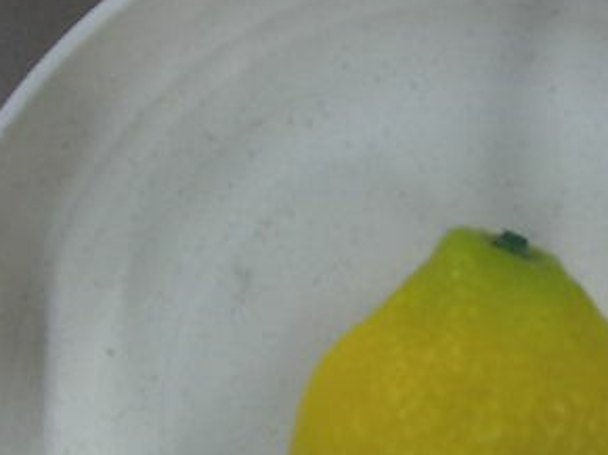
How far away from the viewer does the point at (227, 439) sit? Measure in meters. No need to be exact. 0.19 m.
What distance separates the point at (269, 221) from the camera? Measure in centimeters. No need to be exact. 18 cm.
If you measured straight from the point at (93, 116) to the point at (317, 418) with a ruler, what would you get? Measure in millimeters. 67 mm.
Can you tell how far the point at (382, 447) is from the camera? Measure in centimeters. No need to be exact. 13 cm.
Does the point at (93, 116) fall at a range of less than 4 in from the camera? No.
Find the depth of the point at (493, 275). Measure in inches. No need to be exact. 6 in.
